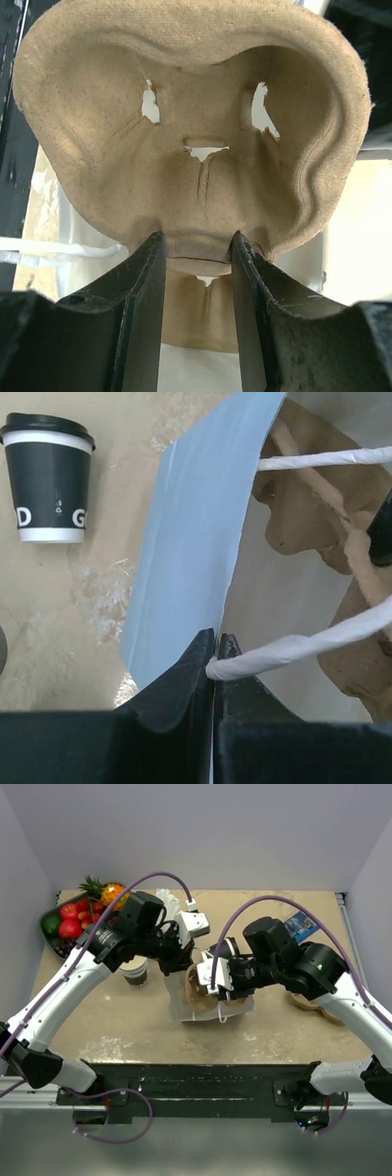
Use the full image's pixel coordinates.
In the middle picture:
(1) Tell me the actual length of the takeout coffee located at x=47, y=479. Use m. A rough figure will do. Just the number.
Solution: 0.12
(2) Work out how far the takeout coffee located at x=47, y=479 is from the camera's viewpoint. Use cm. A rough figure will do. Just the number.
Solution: 36
